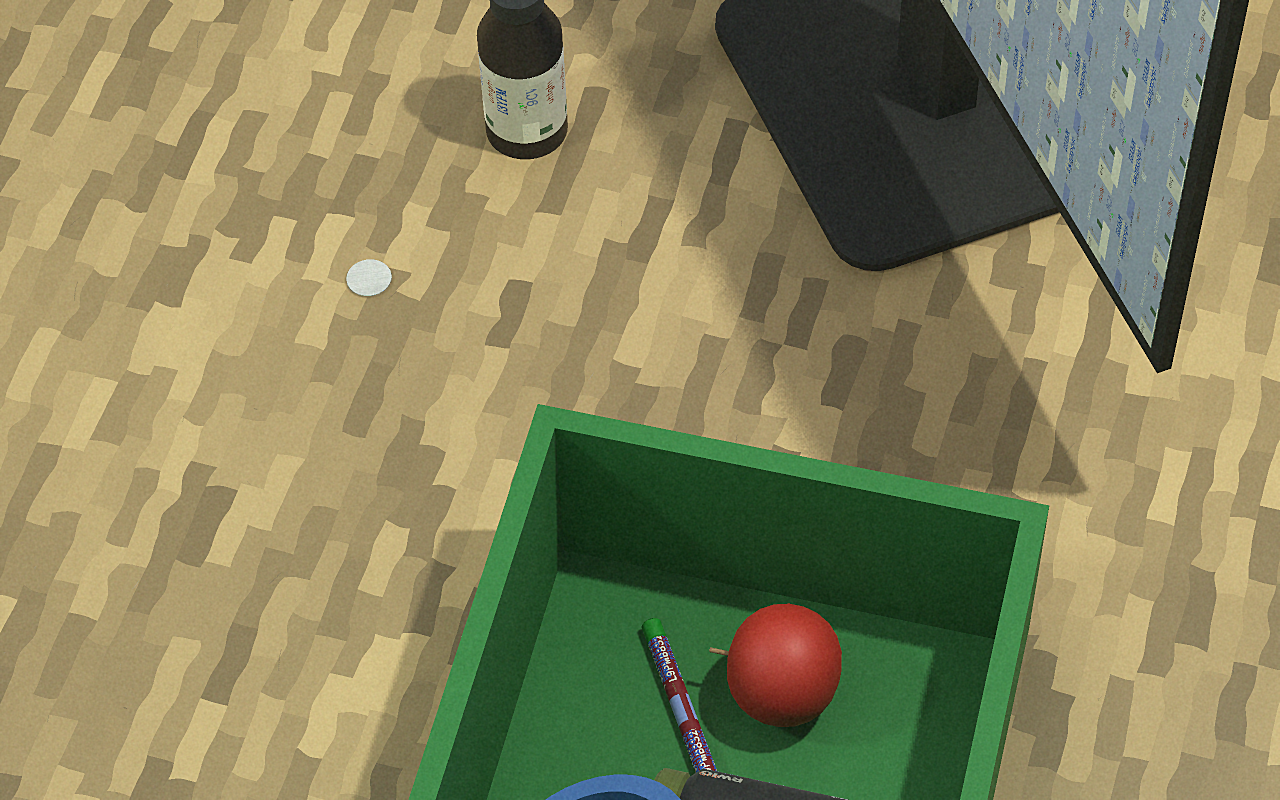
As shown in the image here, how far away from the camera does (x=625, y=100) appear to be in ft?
6.009

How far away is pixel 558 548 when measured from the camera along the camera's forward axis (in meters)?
1.636

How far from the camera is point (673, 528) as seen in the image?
63.31 inches

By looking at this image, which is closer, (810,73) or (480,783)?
(480,783)

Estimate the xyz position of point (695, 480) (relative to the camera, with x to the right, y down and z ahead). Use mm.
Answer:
(28, 40, 1565)

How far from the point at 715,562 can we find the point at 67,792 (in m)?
0.352

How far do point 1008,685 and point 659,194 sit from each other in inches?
17.33

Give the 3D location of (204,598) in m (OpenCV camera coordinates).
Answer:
(-0.230, 0.105, 1.645)

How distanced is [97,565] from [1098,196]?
56.1 cm

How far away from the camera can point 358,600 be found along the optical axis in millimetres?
1643

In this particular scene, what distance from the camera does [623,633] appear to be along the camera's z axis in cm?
162.5

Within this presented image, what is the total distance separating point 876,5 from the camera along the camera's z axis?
1.856 metres

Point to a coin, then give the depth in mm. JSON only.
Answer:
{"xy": [369, 278], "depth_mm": 1759}

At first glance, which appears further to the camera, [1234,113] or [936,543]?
[1234,113]

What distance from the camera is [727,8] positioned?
185.7cm

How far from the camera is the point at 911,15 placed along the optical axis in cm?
178.8

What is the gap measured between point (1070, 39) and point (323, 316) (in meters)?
0.463

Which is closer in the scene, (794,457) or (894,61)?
(794,457)
